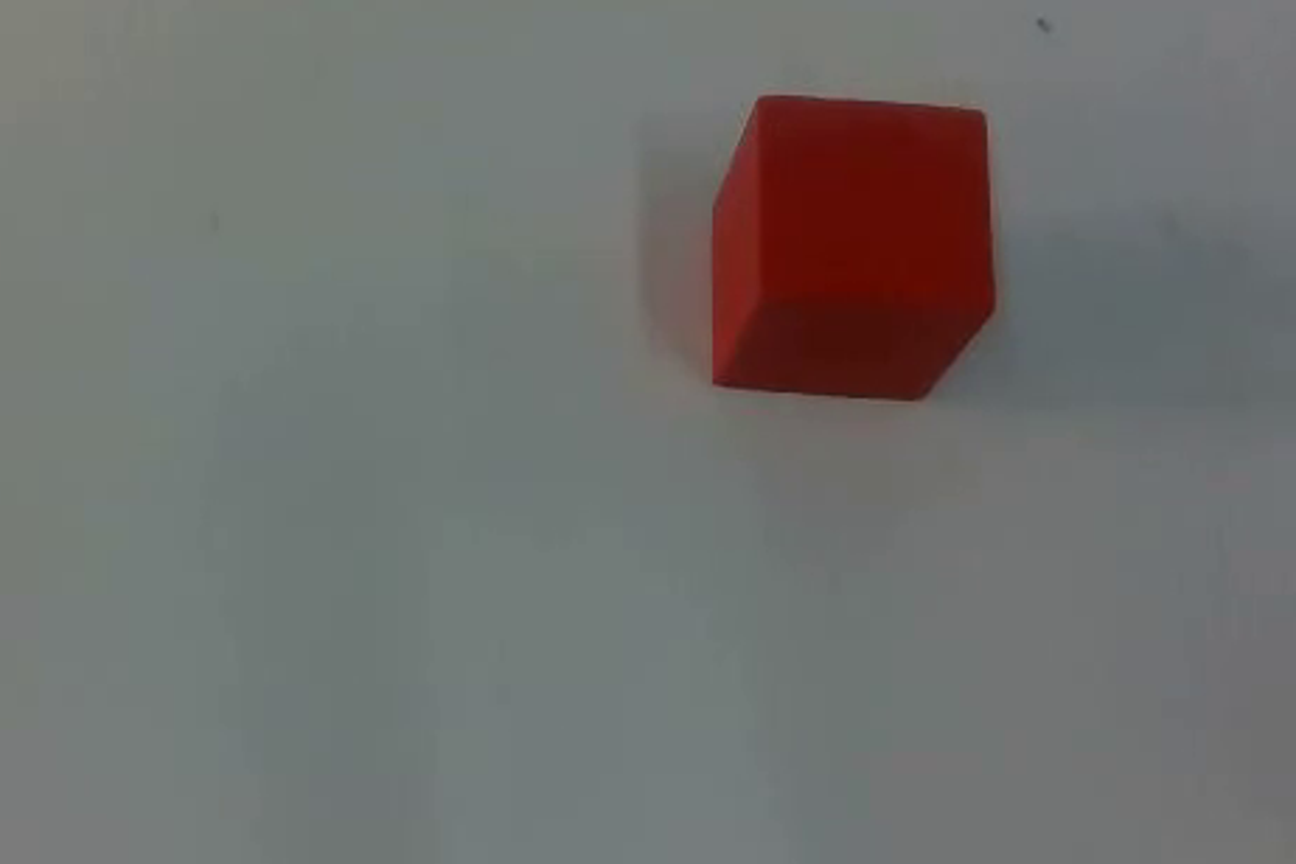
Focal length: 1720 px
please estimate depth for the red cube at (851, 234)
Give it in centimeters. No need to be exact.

35 cm.

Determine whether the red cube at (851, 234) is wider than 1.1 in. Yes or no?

Yes.

